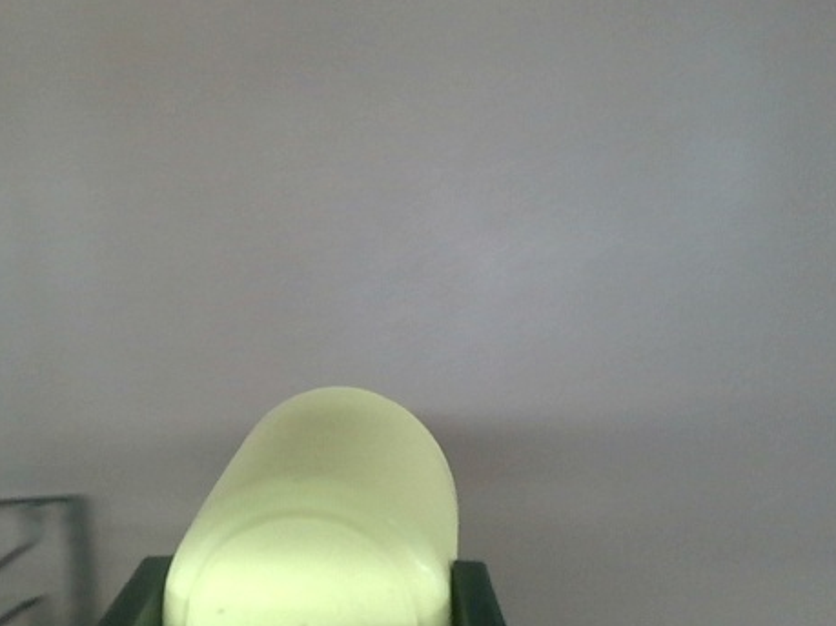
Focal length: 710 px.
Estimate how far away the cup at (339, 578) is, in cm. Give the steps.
Physical size ≈ 5.4 cm
Endpoints: (172, 564), (451, 588)
Size in pixels = √((451 − 172)² + (588 − 564)²) = 280 px
Depth = focal length × physical size / size in pixels = 710 × 5.4 / 280 = 13.7 cm
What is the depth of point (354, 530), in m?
0.13
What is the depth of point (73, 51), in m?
0.39
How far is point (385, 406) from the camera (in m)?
0.21
